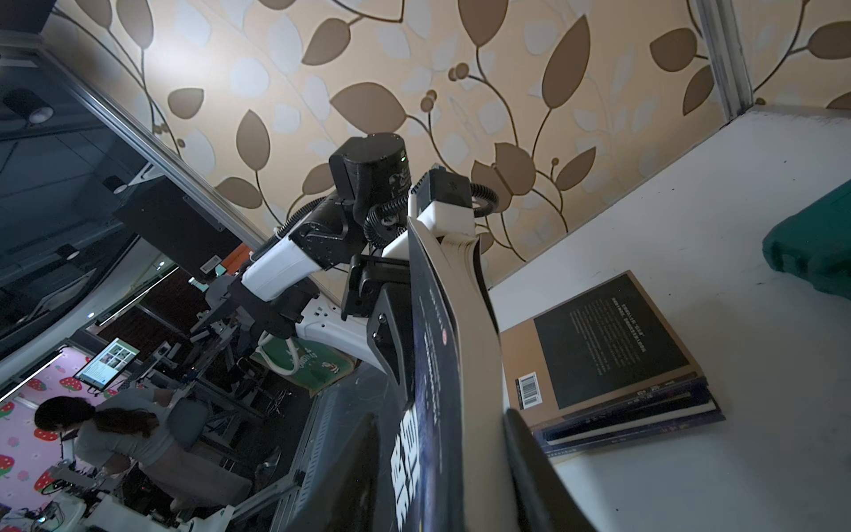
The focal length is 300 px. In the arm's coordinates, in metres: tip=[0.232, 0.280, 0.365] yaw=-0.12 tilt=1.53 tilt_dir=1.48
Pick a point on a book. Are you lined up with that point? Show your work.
Book: at (604, 375)
Spot straight below the gripper: below the image
Gap right in the image ≈ 0.040 m
Gap up in the image ≈ 0.180 m
Image right, in the arm's axes = (cos(yaw), sin(yaw)) = (cos(-0.12), sin(-0.12)) = (0.993, -0.120)
Image up, in the arm's axes = (-sin(yaw), cos(yaw)) = (0.120, 0.993)
Move = gap right × image right + gap up × image up = 0.040 × (0.993, -0.120) + 0.180 × (0.120, 0.993) = (0.061, 0.174) m
Goal = tip + move = (0.232, 0.280) + (0.061, 0.174) = (0.293, 0.454) m
Distance to move = √(0.061² + 0.174²) = 0.184 m
Lined up (within 0.02 m)? 0.184 ≥ 0.02, so no
